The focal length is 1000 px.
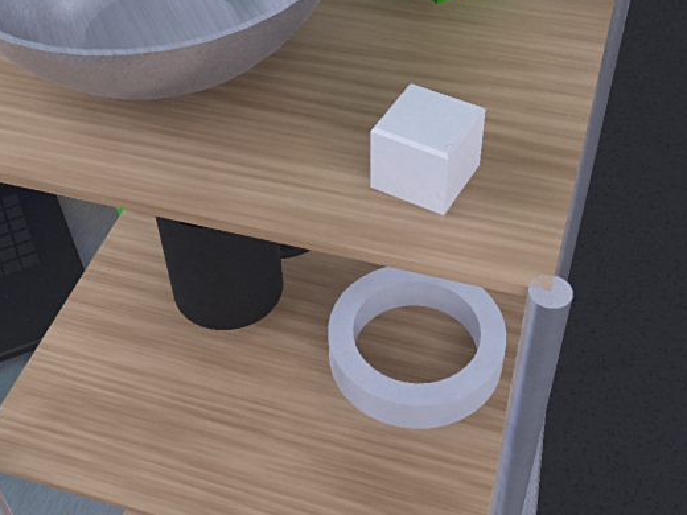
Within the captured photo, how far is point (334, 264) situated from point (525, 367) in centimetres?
33.3

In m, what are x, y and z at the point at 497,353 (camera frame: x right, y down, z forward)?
(0.090, 0.056, 0.589)

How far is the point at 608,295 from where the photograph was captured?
1951 millimetres

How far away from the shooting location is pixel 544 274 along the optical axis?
0.33 metres

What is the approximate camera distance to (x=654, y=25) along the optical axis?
8.254ft

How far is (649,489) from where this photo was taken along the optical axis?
167.9cm

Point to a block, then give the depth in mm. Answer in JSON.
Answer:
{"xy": [426, 148], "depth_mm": 326}

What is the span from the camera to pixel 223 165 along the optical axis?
1.191 ft

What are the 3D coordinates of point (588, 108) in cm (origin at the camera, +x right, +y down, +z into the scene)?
(9.2, -5.6, 37.9)

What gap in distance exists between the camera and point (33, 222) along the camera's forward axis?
1044mm

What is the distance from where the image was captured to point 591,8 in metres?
0.42

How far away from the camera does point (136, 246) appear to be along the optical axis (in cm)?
68.3
